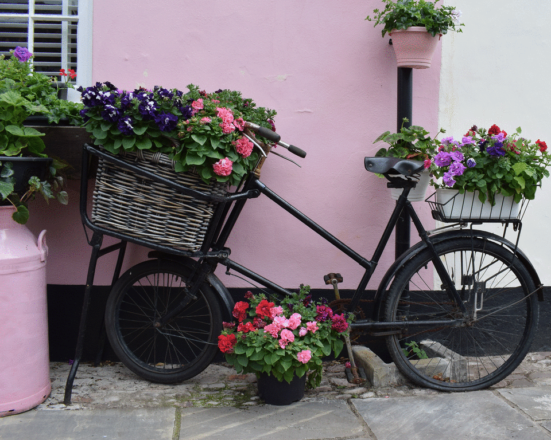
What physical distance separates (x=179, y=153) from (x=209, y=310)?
973 mm

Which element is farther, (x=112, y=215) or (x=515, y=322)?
(x=515, y=322)

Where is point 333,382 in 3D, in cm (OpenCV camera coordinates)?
(36, 103, 323)

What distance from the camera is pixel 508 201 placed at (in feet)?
9.59

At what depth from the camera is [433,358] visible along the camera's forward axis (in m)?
3.40

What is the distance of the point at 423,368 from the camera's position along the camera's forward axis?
328 cm

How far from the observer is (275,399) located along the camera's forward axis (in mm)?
2891

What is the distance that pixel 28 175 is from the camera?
8.85ft

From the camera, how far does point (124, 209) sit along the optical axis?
8.80ft

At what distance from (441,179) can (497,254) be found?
1.85ft

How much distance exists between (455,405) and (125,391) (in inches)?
75.5

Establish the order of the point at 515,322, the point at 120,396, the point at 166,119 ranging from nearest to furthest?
the point at 166,119 < the point at 120,396 < the point at 515,322

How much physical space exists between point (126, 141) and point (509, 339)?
292cm

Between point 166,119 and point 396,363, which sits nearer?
point 166,119

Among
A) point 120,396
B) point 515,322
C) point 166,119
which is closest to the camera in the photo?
point 166,119

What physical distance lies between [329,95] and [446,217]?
1.12m

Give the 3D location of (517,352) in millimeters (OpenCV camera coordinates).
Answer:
(1482, 810, 3141)

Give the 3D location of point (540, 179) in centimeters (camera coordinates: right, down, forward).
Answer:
(148, -23, 286)

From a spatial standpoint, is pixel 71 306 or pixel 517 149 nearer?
pixel 517 149

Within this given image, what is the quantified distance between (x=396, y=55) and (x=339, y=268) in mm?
1441

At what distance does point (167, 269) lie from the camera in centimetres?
306

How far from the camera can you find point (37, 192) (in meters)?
3.21

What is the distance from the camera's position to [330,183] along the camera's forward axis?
137 inches
